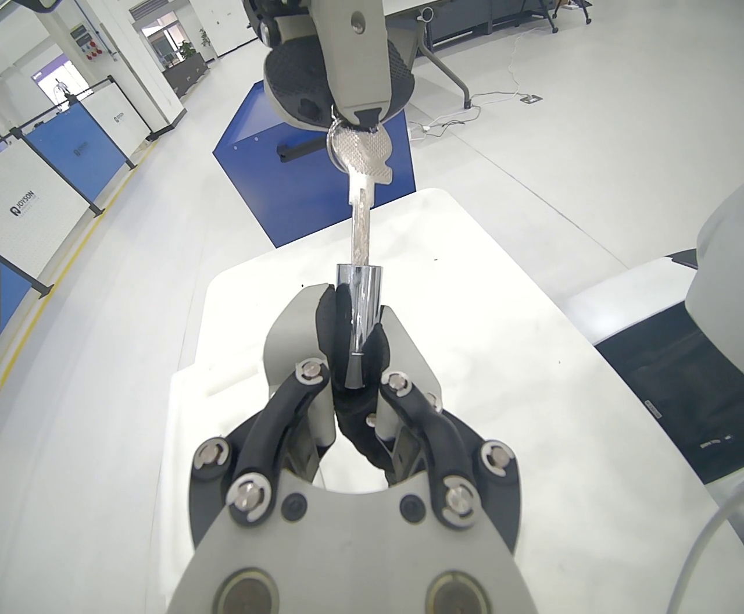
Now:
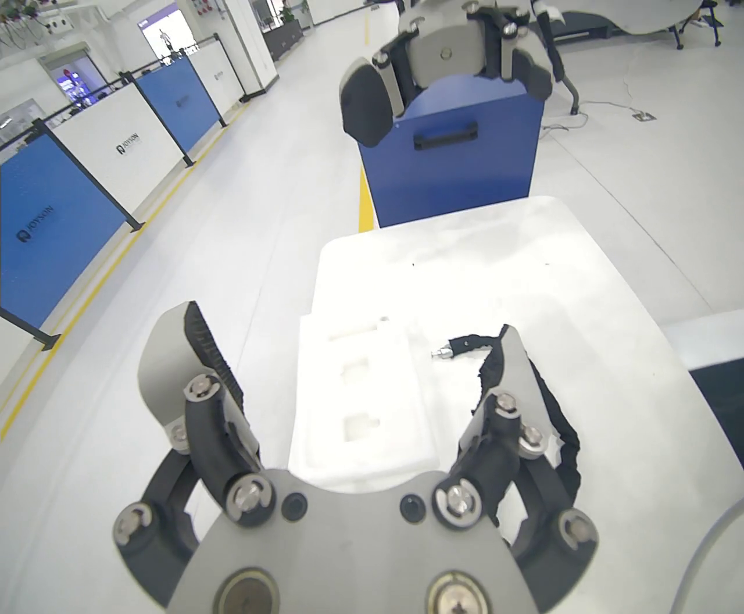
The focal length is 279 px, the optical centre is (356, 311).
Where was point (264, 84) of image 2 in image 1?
[171, 119]
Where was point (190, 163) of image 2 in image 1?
[99, 211]
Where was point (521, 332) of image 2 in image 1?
[414, 341]
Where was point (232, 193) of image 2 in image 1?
[145, 236]
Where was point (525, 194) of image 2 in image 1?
[413, 190]
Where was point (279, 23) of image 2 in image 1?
[181, 58]
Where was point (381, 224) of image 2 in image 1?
[276, 244]
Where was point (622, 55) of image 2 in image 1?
[505, 47]
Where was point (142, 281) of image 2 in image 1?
[55, 350]
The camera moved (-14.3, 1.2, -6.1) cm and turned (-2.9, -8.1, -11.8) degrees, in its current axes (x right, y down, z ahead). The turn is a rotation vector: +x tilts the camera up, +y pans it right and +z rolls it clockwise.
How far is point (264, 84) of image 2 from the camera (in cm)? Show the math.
In image 1: (171, 119)
Lens distortion: too large to triangulate
Depth by eye ≈ 509.7 cm
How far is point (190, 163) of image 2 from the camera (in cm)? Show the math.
In image 1: (99, 211)
Lens distortion: too large to triangulate
Depth by eye ≈ 368.1 cm
